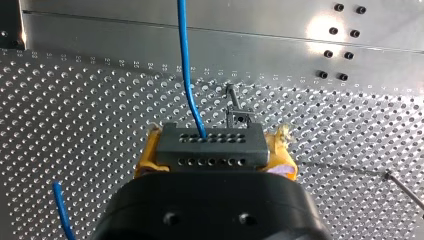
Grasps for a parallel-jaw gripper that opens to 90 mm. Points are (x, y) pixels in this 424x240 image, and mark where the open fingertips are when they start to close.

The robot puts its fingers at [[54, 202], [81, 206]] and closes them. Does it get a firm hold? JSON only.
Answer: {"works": true}

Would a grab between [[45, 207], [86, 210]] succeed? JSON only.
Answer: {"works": true}

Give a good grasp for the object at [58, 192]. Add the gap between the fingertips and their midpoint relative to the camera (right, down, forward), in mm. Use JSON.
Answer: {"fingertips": [[43, 177], [82, 219]], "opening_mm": 90, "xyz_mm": [-223, 115, 454]}

